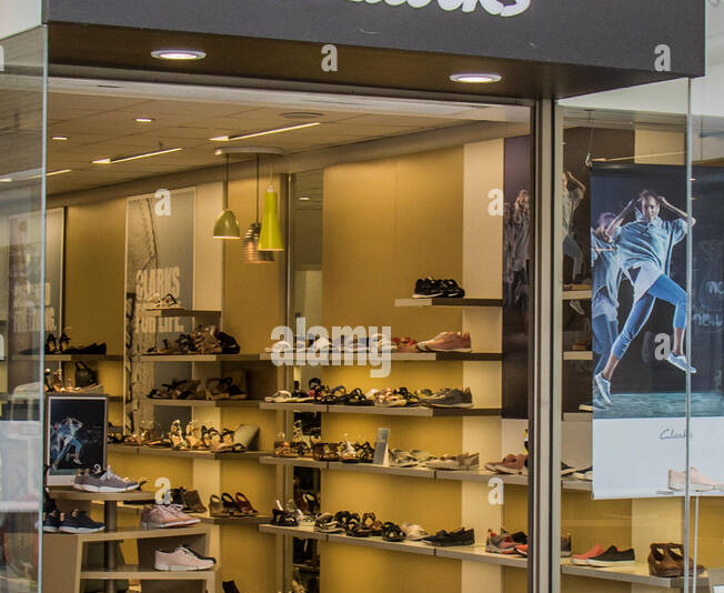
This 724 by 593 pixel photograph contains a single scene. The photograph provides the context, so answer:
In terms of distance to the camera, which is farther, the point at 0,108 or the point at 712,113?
the point at 712,113

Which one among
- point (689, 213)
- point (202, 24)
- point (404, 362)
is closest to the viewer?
point (202, 24)

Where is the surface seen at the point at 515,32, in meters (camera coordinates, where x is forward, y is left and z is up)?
(6.50, -0.60, 1.02)

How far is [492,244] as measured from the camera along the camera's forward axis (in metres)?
10.1

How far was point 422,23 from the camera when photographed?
634cm

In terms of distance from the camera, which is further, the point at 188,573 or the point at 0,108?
the point at 188,573

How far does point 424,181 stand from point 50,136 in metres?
2.46

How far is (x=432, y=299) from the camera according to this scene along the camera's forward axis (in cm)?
1017

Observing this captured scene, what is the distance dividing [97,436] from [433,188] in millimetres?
2882

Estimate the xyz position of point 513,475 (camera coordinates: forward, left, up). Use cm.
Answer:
(958, -88, -104)

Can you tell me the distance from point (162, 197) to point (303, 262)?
1878 millimetres

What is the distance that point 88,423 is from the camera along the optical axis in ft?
30.4

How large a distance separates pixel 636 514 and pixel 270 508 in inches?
212

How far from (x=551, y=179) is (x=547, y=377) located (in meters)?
0.89

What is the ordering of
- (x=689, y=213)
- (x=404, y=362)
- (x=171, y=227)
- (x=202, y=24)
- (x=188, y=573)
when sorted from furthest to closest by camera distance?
(x=171, y=227) → (x=404, y=362) → (x=188, y=573) → (x=689, y=213) → (x=202, y=24)

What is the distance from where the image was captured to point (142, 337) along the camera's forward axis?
13.6 meters

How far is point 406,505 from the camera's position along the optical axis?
10.7 meters

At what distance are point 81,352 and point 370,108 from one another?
7125 mm

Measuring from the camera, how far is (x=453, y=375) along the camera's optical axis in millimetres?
10291

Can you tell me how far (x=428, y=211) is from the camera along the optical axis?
10.8 m

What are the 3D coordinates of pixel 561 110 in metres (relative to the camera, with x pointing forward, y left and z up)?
(7.53, -0.90, 0.84)

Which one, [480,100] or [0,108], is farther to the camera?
[480,100]

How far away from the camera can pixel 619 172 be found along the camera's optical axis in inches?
289
